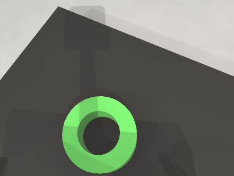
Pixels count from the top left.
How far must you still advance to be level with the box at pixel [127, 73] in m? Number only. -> 0.070
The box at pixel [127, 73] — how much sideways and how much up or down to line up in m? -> 0.041 to the right, 0.031 up
